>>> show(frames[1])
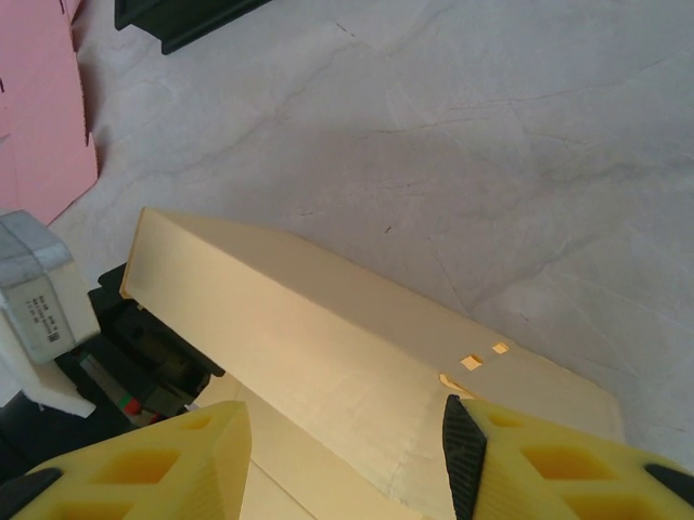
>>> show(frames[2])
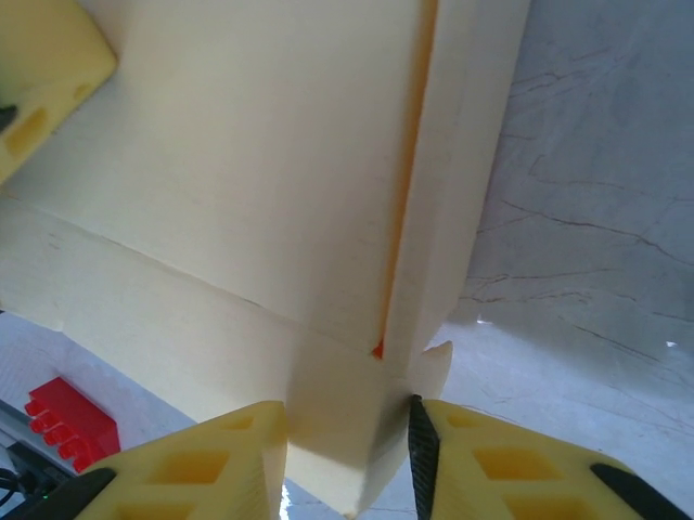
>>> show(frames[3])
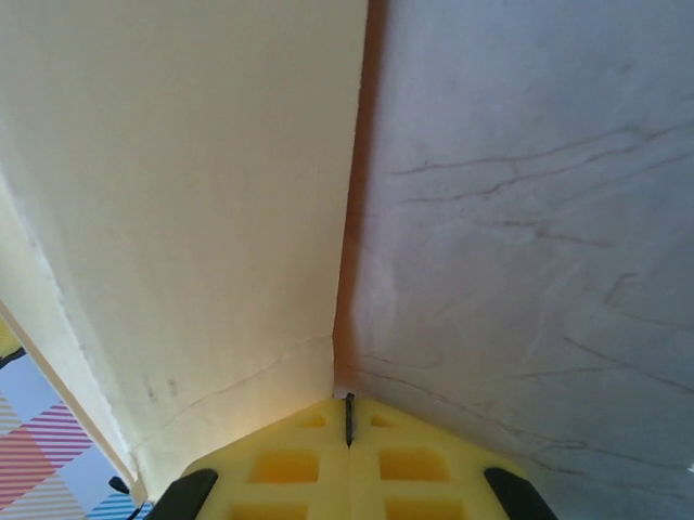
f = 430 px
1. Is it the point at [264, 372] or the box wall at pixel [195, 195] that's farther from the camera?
the point at [264, 372]
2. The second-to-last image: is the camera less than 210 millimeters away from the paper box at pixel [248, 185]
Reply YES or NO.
YES
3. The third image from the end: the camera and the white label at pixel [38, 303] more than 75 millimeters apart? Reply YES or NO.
YES
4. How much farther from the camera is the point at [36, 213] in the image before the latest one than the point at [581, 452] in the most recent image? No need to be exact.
64 millimeters
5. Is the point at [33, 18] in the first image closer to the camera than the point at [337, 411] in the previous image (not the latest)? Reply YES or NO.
NO
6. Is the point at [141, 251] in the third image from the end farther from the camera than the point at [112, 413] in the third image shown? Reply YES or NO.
YES
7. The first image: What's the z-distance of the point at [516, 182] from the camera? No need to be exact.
approximately 200 millimeters
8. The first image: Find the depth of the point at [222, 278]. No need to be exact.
approximately 158 millimeters
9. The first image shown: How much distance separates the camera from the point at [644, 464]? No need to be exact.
approximately 62 millimeters
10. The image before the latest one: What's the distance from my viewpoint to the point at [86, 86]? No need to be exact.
approximately 82 millimeters
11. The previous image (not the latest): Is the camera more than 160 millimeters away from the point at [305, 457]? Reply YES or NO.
NO
